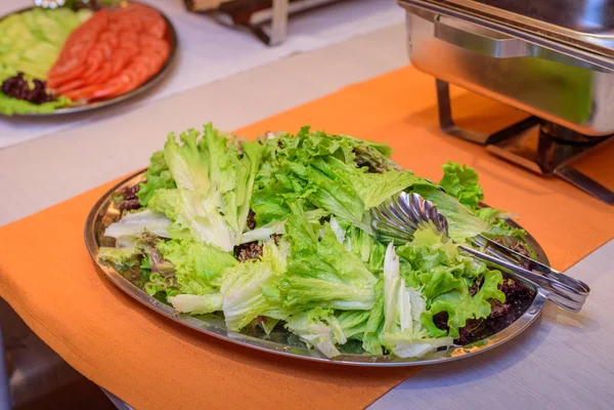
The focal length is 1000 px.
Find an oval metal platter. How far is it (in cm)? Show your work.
Position in the image: (281, 338)
Edges: (93, 260), (511, 338)
Size in the image = √((511 − 93)² + (338 − 260)²) = 425 px
True size ≈ 37.4 cm
Depth = focal length × true size / size in the image = 1000 × 37.4 / 425 = 88.0 cm
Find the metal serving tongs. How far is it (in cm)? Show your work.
Position in the image: (500, 255)
Edges: (374, 208), (586, 296)
Size in the image = √((586 − 374)² + (296 − 208)²) = 230 px
True size ≈ 20.9 cm
Depth = focal length × true size / size in the image = 1000 × 20.9 / 230 = 90.9 cm
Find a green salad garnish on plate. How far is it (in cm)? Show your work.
Position in the image: (310, 244)
Edges: (114, 201), (528, 290)
Size in the image = √((528 − 114)² + (290 − 201)²) = 423 px
True size ≈ 39.0 cm
Depth = focal length × true size / size in the image = 1000 × 39.0 / 423 = 92.2 cm
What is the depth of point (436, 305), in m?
0.847
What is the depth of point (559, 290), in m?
0.874
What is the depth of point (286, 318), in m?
0.869
